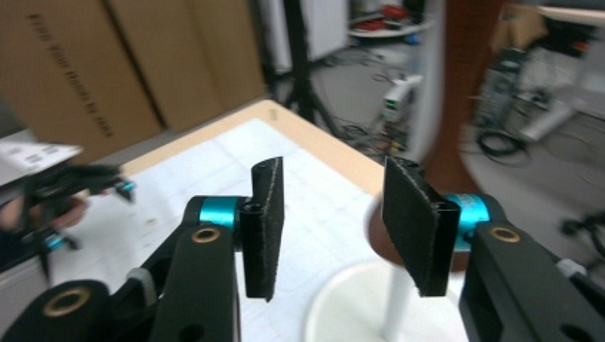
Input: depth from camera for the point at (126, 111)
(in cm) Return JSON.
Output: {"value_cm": 184.0}
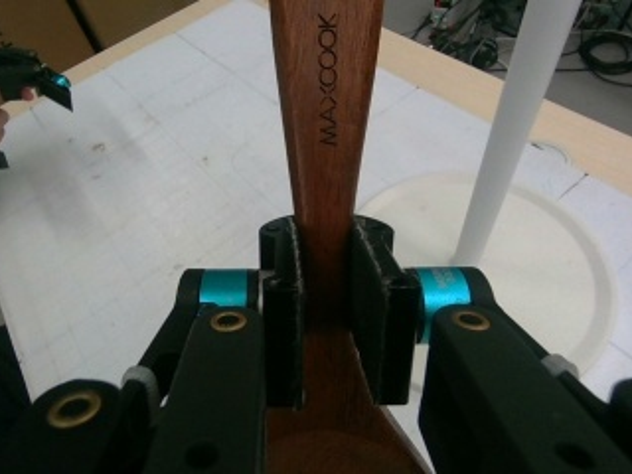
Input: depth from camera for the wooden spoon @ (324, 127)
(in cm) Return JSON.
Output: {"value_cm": 8.7}
